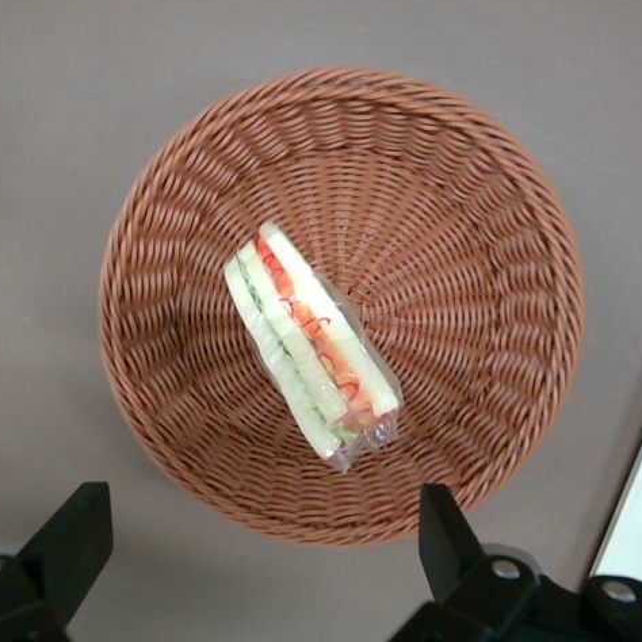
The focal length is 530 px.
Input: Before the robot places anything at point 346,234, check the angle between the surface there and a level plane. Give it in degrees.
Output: 2 deg
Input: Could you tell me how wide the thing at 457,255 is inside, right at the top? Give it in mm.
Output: 274 millimeters
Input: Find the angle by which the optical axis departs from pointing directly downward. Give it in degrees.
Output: 9 deg
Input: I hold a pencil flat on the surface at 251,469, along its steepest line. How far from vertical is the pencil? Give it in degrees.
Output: 30 deg
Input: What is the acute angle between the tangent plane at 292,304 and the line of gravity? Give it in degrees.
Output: 50 deg
